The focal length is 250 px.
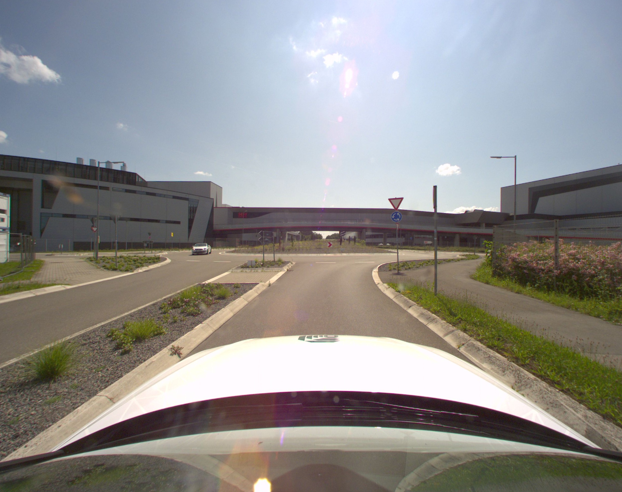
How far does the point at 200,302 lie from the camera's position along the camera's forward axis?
573cm

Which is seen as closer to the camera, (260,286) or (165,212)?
(260,286)

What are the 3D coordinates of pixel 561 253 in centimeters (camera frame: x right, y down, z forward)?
(719, 21, 691)

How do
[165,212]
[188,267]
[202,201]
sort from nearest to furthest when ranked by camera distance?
[188,267]
[165,212]
[202,201]

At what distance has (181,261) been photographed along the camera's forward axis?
63.5ft

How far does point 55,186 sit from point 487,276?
71667 millimetres

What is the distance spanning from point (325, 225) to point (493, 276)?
6073 cm

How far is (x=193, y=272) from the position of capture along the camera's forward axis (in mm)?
12896

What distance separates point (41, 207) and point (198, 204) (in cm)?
2835

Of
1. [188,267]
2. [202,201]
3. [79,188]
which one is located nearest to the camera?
[188,267]

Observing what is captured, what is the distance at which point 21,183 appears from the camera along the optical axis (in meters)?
48.0

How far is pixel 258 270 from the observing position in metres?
13.0

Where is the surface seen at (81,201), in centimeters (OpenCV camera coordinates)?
(-4546, -865, 4946)

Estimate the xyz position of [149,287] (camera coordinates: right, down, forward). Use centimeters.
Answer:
(-559, 143, 866)

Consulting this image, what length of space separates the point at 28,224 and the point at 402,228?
8516 centimetres

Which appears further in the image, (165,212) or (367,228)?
(367,228)

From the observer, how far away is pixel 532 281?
775 centimetres

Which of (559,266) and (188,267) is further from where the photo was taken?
(188,267)

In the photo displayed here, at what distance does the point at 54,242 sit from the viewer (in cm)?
4756

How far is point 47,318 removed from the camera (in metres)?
5.22

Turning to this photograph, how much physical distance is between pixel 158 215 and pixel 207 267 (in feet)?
174

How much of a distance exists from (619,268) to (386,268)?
332 inches

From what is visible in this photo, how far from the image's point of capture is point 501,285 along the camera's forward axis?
26.5 feet
